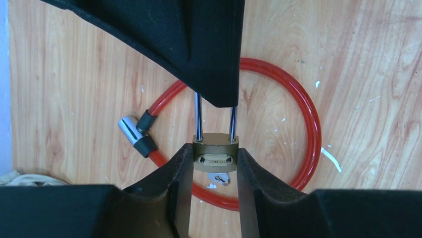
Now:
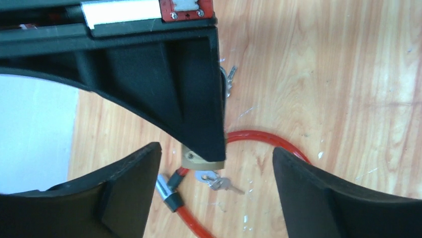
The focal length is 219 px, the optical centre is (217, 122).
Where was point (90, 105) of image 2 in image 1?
[29, 37]
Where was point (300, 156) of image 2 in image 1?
[296, 86]
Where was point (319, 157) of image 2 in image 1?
[316, 87]
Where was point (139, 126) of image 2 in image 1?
[97, 61]
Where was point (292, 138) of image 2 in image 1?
[286, 65]
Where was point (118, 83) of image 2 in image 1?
moved
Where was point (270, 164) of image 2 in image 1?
[259, 98]
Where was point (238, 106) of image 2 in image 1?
hidden
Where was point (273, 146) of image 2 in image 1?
[263, 76]
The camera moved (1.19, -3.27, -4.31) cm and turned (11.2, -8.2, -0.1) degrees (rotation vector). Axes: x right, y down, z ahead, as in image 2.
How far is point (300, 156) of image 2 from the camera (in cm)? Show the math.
In image 1: (296, 86)
Lens distortion: small
Without the rotation = (296, 86) rotated by (-11.2, 8.2, 0.1) degrees = (332, 128)
Disparity in x = 332 − 300 = 32 px
Pixels from centre = 332 − 217 = 115 px
Depth = (focal length × move right − pixels from centre × move ahead) ÷ disparity = (219 × 1.19 − 115 × (-4.31)) ÷ 32 = (260.61 − (-495.65)) ÷ 32 = 756.26 ÷ 32 = 23.6 cm
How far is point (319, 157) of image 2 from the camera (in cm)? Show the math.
In image 1: (316, 87)
Lens distortion: small
Without the rotation = (316, 87) rotated by (-11.2, 8.2, 0.1) degrees = (355, 129)
Disparity in x = 355 − 319 = 36 px
Pixels from centre = 355 − 217 = 138 px
Depth = (focal length × move right − pixels from centre × move ahead) ÷ disparity = (219 × 1.19 − 138 × (-4.31)) ÷ 36 = (260.61 − (-594.78)) ÷ 36 = 855.39 ÷ 36 = 23.8 cm
